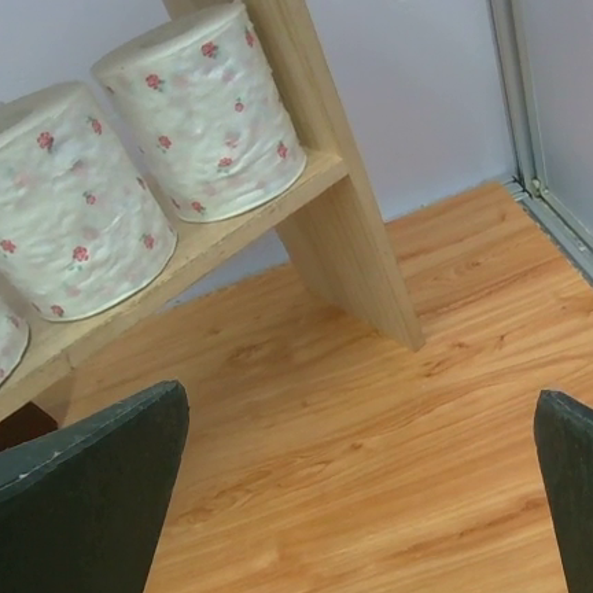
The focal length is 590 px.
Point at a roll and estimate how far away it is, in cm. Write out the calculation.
Pixel: (187, 81)
Endpoints: (140, 145), (276, 87)
Size in pixels = √((276 − 140)² + (145 − 87)²) = 148 px
True size ≈ 10.0 cm
Distance = focal length × true size / size in pixels = 590 × 10.0 / 148 = 39.9 cm
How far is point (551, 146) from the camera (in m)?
0.709
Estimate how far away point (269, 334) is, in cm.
67.4
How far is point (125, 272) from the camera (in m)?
0.376
